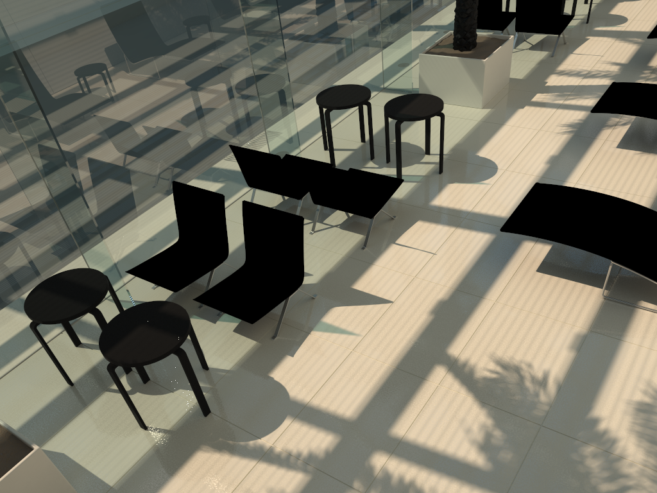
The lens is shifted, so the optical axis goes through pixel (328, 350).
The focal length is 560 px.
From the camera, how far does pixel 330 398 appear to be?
177 inches

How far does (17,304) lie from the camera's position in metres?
5.01

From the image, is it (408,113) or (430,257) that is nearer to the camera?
(430,257)

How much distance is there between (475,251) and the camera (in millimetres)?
5628

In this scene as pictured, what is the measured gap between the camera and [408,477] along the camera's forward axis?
3.91 meters

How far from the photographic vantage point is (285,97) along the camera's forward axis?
6393 millimetres

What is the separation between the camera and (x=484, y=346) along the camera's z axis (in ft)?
15.4

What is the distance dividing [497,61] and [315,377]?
5.82 meters

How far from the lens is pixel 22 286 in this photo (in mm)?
4994

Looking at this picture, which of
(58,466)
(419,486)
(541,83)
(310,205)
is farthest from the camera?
(541,83)

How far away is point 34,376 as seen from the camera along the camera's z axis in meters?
5.08

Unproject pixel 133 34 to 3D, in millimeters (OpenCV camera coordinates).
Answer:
(-1764, -2857, 5066)

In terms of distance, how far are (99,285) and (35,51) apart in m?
1.89

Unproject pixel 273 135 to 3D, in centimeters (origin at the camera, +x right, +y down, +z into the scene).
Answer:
(-68, -264, 689)

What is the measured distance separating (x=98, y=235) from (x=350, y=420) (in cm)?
275

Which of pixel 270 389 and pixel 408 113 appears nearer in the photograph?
pixel 270 389

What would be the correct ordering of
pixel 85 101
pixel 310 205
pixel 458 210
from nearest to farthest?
pixel 85 101, pixel 458 210, pixel 310 205

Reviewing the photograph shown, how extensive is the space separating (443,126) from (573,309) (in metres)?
2.79

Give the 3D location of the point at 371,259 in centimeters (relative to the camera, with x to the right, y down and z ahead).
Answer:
(44, -93, 574)

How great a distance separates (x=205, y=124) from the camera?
6100mm

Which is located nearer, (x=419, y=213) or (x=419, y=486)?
(x=419, y=486)

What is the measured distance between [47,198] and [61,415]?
1.90m

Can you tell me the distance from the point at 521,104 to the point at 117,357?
22.0 ft
